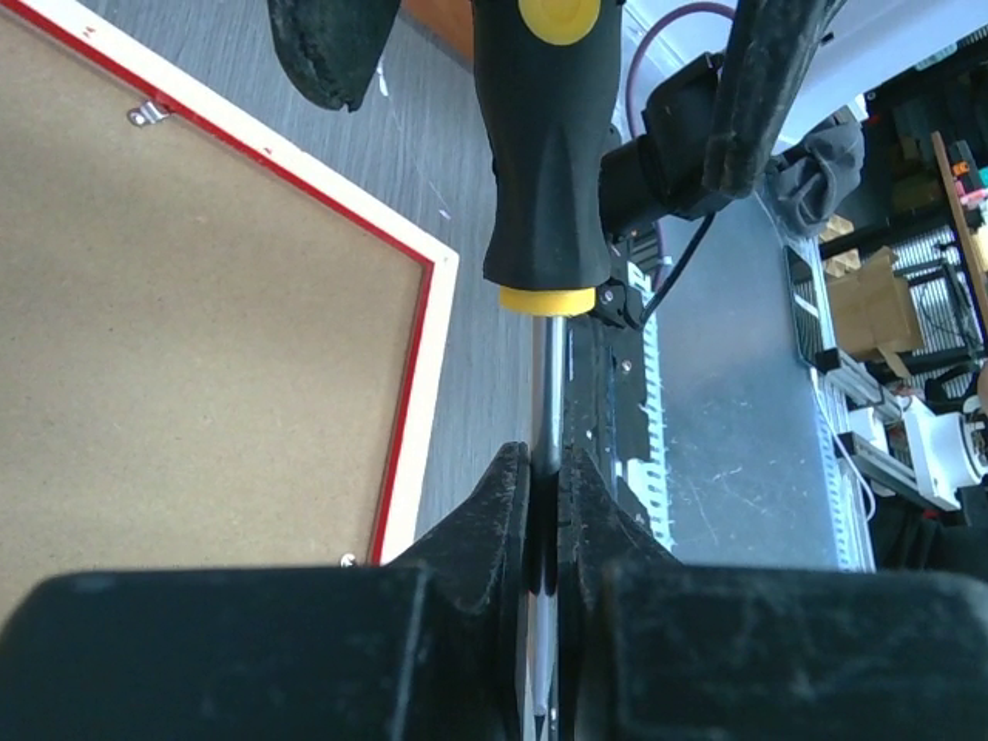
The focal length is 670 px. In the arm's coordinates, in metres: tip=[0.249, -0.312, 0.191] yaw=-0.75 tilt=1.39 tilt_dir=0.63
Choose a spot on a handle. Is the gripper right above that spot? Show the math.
Handle: pixel (551, 155)
Where the gripper would land: (232, 551)
Error right in the image ≈ -0.044 m (measured in the arm's xy plane; from this camera angle, the point appears right of the landing spot)
Error up in the image ≈ 0.026 m
Image right, in the arm's axes = (cos(yaw), sin(yaw)) = (cos(-0.75), sin(-0.75)) = (0.732, -0.682)
Image up, in the arm's axes = (-sin(yaw), cos(yaw)) = (0.682, 0.732)
Move = error right × image right + error up × image up = -0.044 × (0.732, -0.682) + 0.026 × (0.682, 0.732) = (-0.014, 0.049) m
Target = tip + move = (0.249, -0.312) + (-0.014, 0.049) = (0.235, -0.263) m
Distance to move = √((-0.014)² + 0.049²) = 0.051 m
Lined up (within 0.02 m)? 0.051 ≥ 0.02, so no
